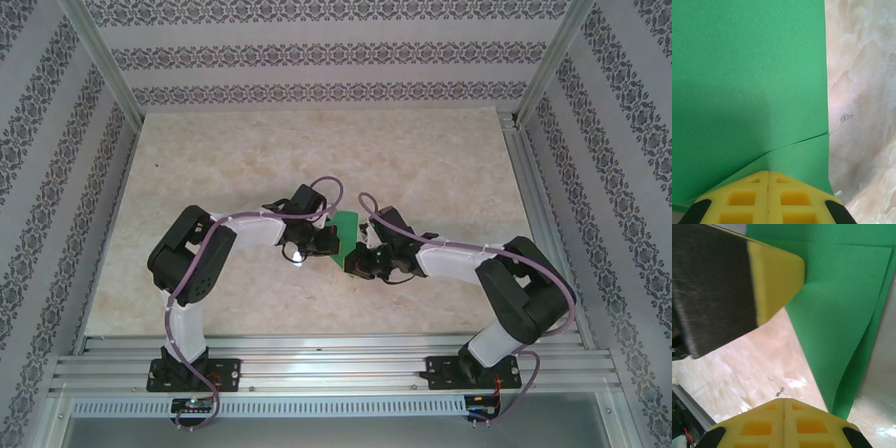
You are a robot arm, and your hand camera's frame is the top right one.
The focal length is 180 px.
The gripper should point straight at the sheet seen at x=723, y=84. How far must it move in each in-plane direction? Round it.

1 in to the left, 2 in up.

